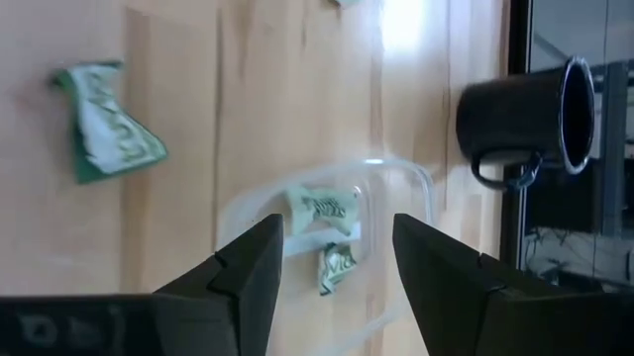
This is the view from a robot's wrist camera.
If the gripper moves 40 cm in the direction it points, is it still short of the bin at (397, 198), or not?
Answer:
no
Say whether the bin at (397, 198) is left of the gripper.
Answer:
no
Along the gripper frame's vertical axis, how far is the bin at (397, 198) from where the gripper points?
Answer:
5.5 cm down
